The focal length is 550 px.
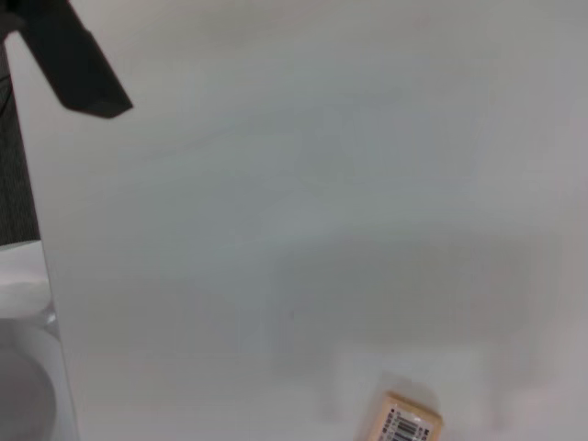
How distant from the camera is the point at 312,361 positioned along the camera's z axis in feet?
0.721

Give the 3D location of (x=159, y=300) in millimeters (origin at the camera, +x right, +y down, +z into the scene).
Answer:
(-57, 32, 227)

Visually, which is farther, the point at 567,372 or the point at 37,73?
the point at 37,73

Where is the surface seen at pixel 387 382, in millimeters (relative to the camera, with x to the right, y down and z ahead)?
(34, 62, 217)

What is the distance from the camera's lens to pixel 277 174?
0.751ft

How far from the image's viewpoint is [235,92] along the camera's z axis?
23.4cm

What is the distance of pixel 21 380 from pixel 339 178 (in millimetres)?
550

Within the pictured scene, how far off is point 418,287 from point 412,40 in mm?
101

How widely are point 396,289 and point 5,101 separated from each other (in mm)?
1149

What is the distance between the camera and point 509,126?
22.3 centimetres

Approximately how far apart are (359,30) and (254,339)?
0.134m

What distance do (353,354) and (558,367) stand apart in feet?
0.252

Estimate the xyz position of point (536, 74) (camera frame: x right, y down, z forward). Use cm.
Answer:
(9.4, -5.9, 22.5)

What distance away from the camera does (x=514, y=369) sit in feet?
0.701

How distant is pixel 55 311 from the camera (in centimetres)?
23.1

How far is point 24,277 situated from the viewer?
734mm

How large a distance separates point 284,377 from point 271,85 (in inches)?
4.69

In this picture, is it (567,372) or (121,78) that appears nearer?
(567,372)

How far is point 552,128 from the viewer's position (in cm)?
22.2

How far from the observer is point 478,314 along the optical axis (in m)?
0.217
